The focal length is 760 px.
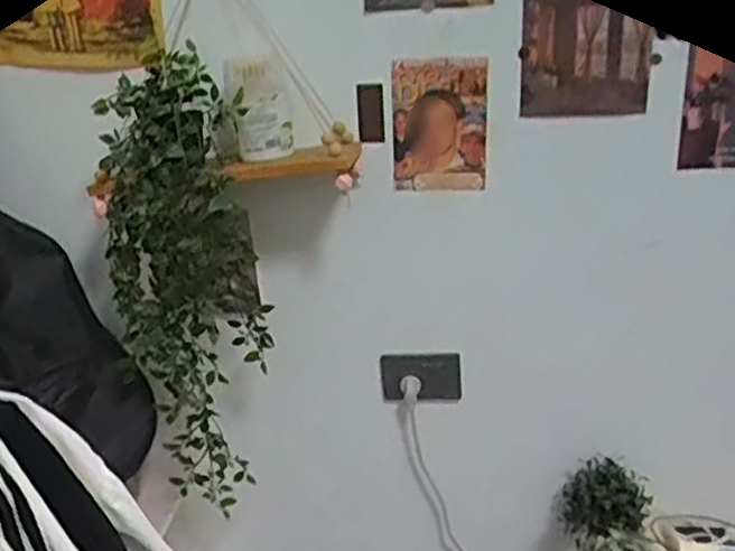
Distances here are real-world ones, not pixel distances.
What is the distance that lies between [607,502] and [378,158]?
0.677m

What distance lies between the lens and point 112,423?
1.273 meters

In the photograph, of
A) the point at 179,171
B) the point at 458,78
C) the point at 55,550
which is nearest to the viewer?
the point at 55,550

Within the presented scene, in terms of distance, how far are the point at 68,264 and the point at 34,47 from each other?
1.121ft

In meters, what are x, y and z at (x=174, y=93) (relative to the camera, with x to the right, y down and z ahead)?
(-0.290, -0.273, 1.143)

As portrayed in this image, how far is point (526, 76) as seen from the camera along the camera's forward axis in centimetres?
125.9

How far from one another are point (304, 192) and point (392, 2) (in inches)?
12.77

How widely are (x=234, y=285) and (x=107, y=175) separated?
9.73 inches

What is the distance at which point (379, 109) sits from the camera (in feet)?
3.999

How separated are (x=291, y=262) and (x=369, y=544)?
632 mm

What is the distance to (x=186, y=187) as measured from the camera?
1.088 meters

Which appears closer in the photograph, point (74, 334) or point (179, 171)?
point (179, 171)

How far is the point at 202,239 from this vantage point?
1113 mm

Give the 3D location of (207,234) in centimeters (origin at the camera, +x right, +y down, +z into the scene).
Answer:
(-23.4, -6.0, 111.7)

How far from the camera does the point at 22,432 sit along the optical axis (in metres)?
0.604

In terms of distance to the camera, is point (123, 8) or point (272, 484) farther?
point (272, 484)

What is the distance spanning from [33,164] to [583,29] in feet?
3.025

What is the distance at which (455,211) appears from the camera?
53.84 inches

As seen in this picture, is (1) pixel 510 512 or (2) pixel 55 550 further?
(1) pixel 510 512

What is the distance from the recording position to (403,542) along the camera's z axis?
150.2 centimetres

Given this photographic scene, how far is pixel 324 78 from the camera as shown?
1.288 meters

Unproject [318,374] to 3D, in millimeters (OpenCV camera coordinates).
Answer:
(-88, 179, 1375)

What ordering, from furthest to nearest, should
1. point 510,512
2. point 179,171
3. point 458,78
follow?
point 510,512 > point 458,78 > point 179,171
